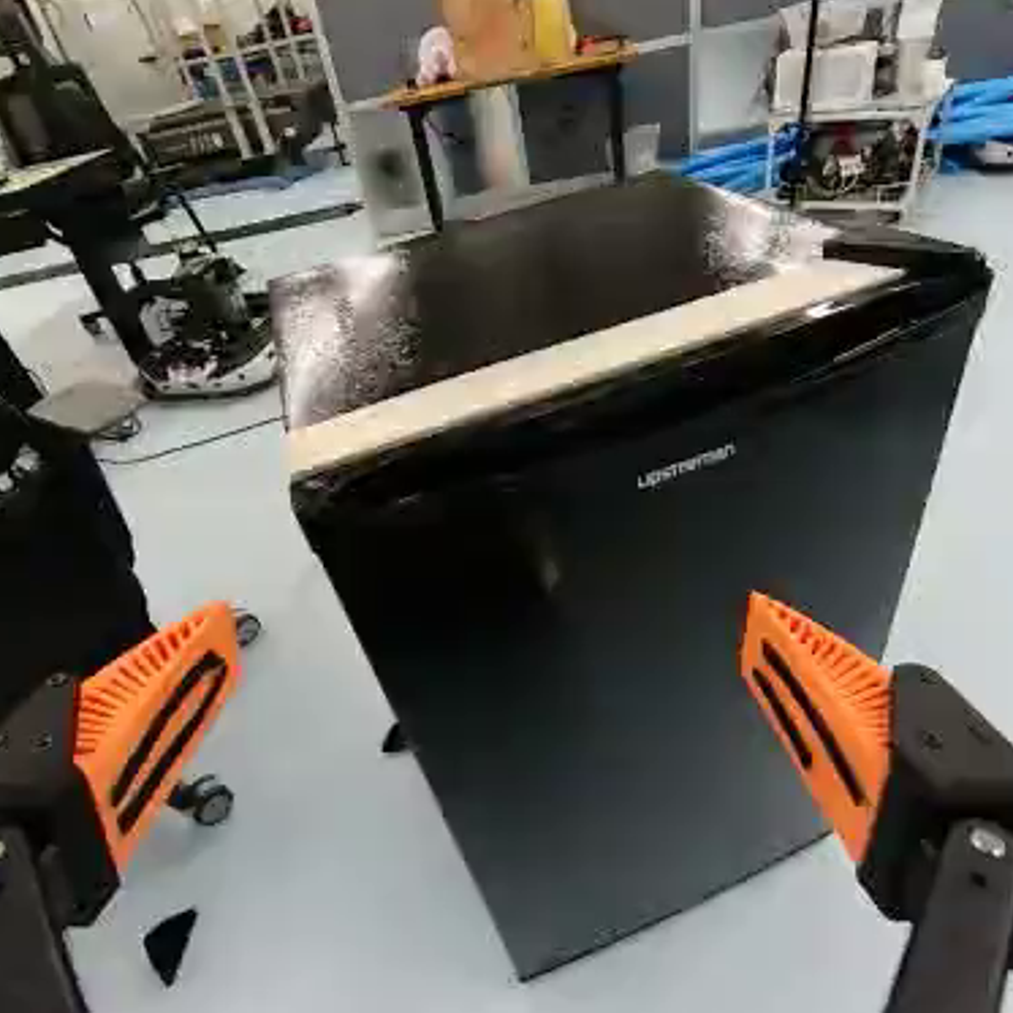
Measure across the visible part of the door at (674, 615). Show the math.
Actual span: about 45.0 cm
Endpoints: (407, 736), (925, 503)
Span in the image = sqrt((925 - 407)^2 + (736 - 503)^2) = 568 px
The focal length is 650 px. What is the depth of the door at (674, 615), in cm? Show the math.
Depth = focal length * actual span / span in the image = 650 * 45.0 / 568 = 51.5 cm
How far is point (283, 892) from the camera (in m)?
0.967
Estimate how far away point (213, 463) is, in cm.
203.5
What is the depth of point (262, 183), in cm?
576.2
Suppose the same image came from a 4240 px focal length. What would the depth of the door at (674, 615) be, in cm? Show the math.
Depth = focal length * actual span / span in the image = 4240 * 45.0 / 568 = 335.9 cm
